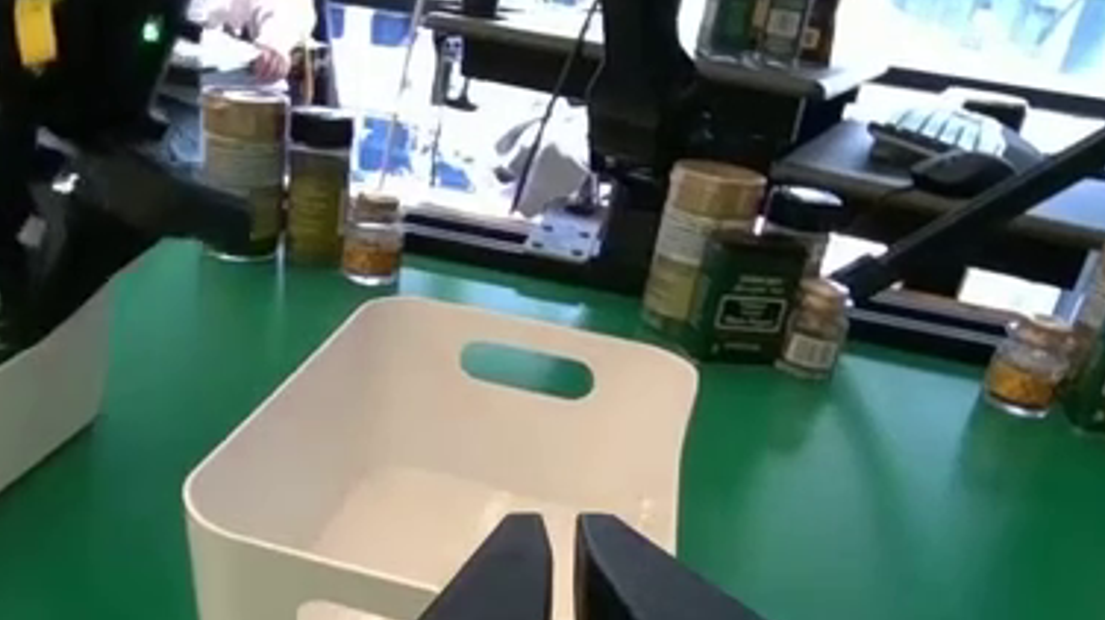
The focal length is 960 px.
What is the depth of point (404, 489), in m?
0.42
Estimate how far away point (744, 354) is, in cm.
60.5
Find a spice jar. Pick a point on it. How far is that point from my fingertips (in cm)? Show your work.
Where the fingertips would meet: at (534, 562), depth ~ 11.0 cm
Spice jar: at (1030, 368), depth ~ 59.0 cm
Ahead = object depth - fingertip depth = 59.0 - 11.0 = 48.0 cm
Right of the fingertips ~ 35.5 cm
Down from the fingertips ~ -3.6 cm
Straight-line distance = sqrt(ahead**2 + right**2 + down**2) = sqrt(48.0**2 + 35.5**2 + (-3.6)**2) = 59.8 cm
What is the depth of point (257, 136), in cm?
64.0
